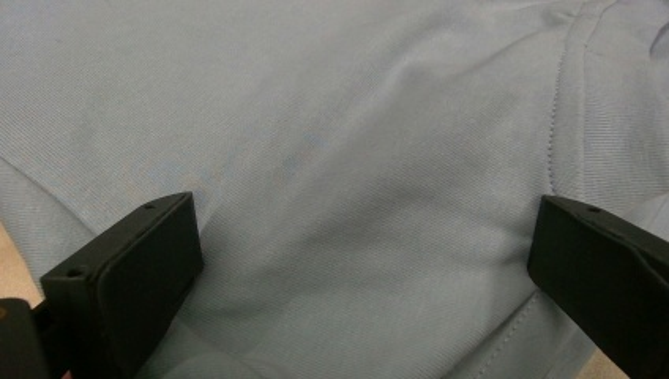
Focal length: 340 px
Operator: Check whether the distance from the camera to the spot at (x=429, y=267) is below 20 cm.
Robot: yes
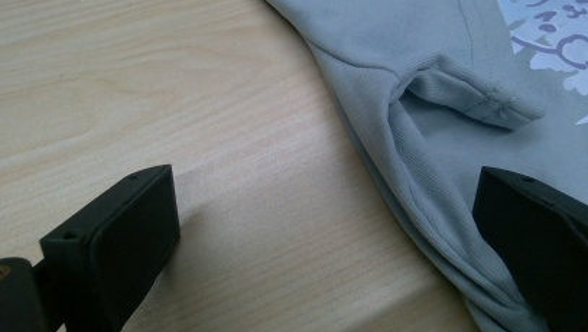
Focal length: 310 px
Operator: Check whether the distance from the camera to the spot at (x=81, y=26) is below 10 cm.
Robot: no
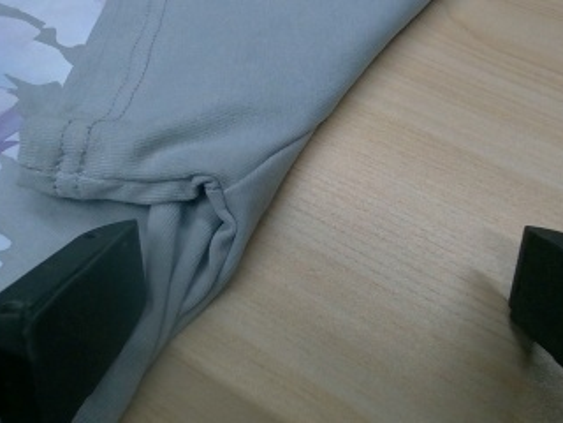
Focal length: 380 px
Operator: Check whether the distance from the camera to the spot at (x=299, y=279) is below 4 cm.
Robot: no
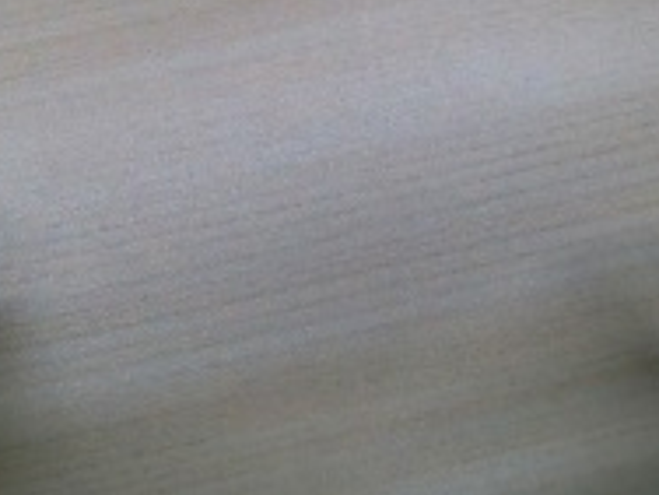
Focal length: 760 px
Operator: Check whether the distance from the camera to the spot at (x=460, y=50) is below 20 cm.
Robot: yes
